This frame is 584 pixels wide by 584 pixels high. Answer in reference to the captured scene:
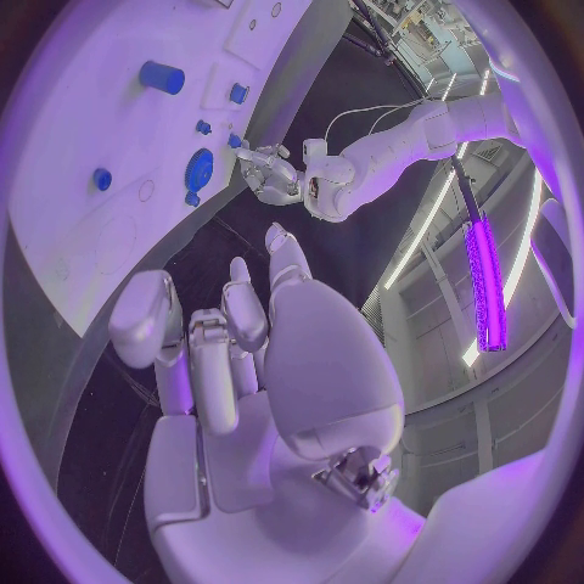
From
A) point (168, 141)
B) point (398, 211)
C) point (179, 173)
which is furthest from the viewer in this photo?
point (398, 211)

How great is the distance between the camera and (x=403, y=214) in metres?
1.032

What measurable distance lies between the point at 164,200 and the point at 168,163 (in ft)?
0.154

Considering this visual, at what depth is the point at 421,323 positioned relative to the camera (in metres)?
2.107

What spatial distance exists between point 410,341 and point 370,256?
174.5cm

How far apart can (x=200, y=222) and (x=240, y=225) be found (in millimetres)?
608

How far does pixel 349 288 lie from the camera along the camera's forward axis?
1242 mm

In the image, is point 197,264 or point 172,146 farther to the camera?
point 197,264

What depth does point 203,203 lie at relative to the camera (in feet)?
1.022

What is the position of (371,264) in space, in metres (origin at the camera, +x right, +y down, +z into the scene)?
(0.667, -0.170, 1.178)

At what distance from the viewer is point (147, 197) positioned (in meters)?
0.146

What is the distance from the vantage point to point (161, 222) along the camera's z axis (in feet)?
0.653

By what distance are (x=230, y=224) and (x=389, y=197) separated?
110.7 cm

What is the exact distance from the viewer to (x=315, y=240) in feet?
3.480

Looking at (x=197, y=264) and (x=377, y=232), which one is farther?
(x=377, y=232)

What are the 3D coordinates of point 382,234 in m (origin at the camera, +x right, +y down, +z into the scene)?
(0.724, -0.347, 1.084)

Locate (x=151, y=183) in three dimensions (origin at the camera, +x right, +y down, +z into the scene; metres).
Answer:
(-0.162, -0.104, 0.140)

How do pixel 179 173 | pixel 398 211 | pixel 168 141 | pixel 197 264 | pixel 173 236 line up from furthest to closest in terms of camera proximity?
pixel 398 211, pixel 197 264, pixel 173 236, pixel 179 173, pixel 168 141

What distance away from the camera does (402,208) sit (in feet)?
3.326

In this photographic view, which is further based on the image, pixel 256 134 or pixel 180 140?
pixel 256 134

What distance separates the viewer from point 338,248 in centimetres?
110.4

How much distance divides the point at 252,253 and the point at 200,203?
64.2cm

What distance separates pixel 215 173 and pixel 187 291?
56.0 centimetres
